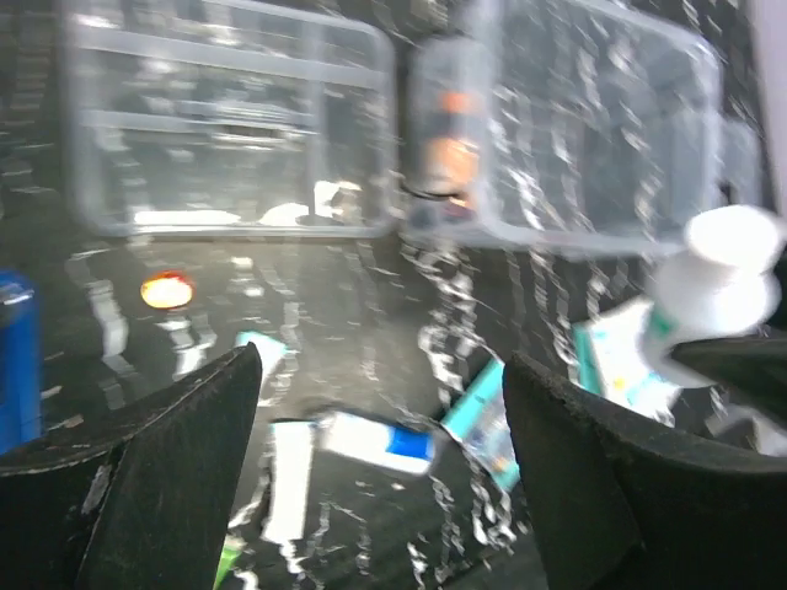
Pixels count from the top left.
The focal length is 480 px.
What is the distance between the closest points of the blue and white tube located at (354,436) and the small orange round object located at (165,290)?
Approximately 0.122 m.
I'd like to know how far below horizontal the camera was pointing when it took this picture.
Approximately 65 deg.
